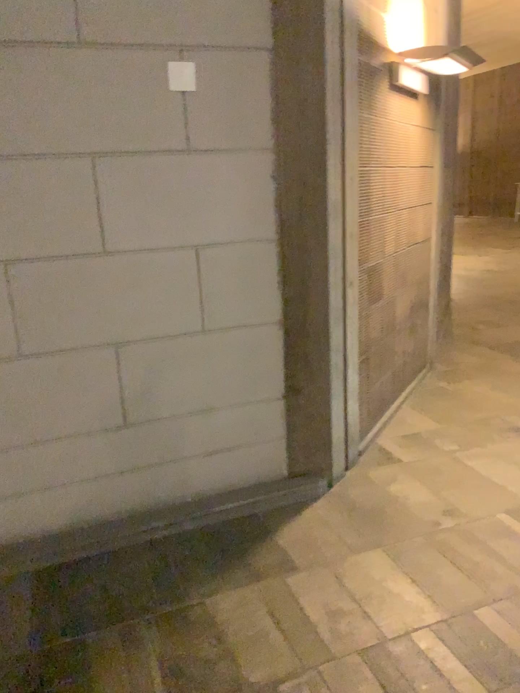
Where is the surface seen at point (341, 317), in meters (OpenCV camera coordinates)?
(0.41, -0.11, 2.83)

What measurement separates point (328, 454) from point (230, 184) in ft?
4.64

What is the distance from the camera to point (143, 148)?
94.8 inches

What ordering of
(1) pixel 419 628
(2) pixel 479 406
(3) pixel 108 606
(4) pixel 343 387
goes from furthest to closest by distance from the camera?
(2) pixel 479 406, (4) pixel 343 387, (3) pixel 108 606, (1) pixel 419 628

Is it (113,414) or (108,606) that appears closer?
(108,606)

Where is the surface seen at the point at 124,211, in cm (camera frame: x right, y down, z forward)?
(-57, -54, 244)

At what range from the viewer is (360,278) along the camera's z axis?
3031 mm

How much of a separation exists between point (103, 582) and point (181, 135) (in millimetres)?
1867

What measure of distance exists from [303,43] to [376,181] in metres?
0.95

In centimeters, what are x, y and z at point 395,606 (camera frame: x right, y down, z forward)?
(50, 97, 209)

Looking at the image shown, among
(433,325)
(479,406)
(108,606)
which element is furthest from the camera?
(433,325)

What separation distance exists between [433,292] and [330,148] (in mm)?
2396

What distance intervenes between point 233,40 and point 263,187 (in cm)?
61

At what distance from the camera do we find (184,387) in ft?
8.93

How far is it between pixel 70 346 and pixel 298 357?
1.07m

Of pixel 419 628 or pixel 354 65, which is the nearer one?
pixel 419 628

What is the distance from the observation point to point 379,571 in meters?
2.28

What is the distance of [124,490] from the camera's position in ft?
8.96

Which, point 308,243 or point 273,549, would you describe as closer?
point 273,549

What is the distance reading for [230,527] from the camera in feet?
8.63

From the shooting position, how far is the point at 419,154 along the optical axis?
3957mm

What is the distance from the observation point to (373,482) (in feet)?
9.72

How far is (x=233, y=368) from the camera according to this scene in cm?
279
